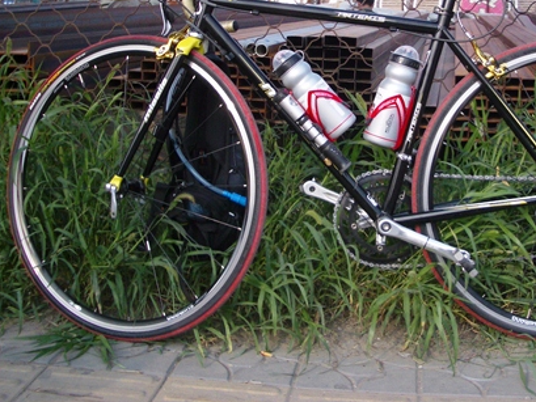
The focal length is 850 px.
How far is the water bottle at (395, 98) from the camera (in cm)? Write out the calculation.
Endpoints: (410, 45), (379, 146)
True size: about 23.2 cm
Apparent size = sqrt((410 - 379)^2 + (146 - 45)^2) = 106 px
Depth = focal length * true size / apparent size = 850 * 23.2 / 106 = 186.0 cm
